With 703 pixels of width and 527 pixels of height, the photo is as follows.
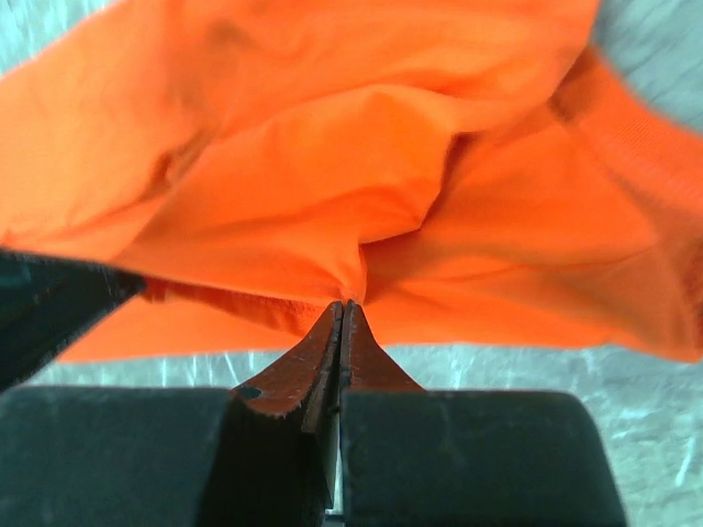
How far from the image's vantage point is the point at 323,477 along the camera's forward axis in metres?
0.07

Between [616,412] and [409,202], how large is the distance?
0.13 meters

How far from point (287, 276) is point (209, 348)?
0.12 meters

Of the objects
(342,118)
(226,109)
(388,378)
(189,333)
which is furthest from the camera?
(189,333)

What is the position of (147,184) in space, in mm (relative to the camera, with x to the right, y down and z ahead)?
(-129, -46, 259)

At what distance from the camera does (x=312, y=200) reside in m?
0.20

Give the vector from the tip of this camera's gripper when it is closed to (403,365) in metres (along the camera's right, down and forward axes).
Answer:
(0.028, 0.037, 0.079)

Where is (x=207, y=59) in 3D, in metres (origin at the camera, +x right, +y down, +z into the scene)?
(-0.082, -0.108, 0.229)

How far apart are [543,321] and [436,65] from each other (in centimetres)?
11.7

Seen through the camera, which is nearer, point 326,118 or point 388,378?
point 388,378

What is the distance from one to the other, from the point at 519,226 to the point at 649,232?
4.7 cm

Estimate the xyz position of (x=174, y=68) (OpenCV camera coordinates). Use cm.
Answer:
(-10.4, -10.7, 23.8)

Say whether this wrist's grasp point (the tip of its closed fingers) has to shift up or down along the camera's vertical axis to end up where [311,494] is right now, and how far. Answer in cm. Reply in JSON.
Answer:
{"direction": "down", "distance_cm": 1.8}

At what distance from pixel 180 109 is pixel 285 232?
0.10 metres

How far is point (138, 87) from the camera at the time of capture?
0.823ft

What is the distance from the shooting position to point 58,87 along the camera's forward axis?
27.6 centimetres

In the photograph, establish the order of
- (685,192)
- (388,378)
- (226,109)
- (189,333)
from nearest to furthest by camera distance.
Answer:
(388,378)
(685,192)
(226,109)
(189,333)

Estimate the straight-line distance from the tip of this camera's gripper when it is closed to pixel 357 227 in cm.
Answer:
5.9

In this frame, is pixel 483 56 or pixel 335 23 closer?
pixel 483 56

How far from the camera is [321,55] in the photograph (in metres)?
0.20

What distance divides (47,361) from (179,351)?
0.384 ft

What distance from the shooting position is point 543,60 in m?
0.16

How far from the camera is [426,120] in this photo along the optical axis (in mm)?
179

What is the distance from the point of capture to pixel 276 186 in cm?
20.5

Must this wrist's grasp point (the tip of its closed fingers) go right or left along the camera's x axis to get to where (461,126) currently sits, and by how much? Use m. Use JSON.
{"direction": "right", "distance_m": 0.046}

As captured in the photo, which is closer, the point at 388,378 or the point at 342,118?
the point at 388,378

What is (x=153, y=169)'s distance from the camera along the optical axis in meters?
0.26
